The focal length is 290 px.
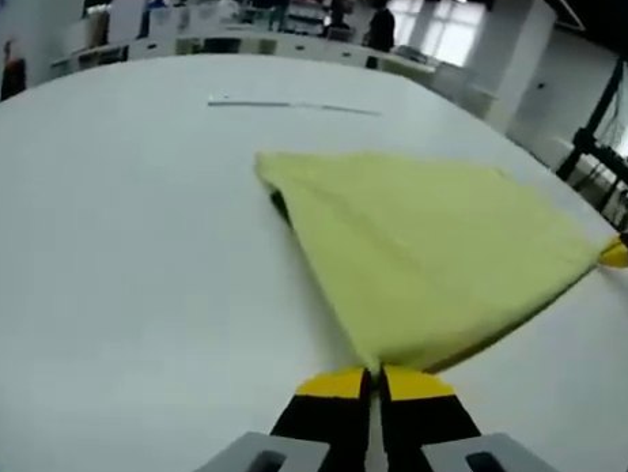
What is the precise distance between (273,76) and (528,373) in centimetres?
64.4

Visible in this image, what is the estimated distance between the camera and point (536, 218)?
0.897 ft

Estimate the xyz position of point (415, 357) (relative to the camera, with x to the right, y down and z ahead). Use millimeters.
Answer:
(47, 59, 125)

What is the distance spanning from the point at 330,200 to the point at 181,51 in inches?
95.07

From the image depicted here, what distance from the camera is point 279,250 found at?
17.9 cm

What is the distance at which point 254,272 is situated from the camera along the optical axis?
6.43 inches

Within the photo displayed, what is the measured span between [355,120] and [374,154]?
138mm

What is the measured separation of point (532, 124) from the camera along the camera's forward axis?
3.515 metres

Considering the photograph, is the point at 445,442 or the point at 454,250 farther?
the point at 454,250

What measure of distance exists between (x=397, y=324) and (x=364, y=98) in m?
0.513

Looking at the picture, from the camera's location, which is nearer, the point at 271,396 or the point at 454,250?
the point at 271,396

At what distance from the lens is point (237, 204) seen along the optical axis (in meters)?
0.207

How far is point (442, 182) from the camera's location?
282 millimetres

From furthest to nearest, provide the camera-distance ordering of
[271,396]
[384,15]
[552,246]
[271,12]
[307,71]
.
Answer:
1. [271,12]
2. [384,15]
3. [307,71]
4. [552,246]
5. [271,396]

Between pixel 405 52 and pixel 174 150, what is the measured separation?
4814 mm

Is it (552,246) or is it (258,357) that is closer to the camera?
(258,357)

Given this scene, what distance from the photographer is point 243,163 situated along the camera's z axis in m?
0.252

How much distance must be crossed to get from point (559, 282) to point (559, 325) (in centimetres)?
5.3

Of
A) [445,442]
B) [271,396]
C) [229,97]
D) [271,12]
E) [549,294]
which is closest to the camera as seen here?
[445,442]

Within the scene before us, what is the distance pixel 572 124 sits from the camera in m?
2.828

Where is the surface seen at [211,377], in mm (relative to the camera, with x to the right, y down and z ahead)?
(-49, 62, 113)

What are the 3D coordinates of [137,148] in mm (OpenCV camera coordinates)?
(-188, -88, 250)

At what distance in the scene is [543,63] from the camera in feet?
9.927
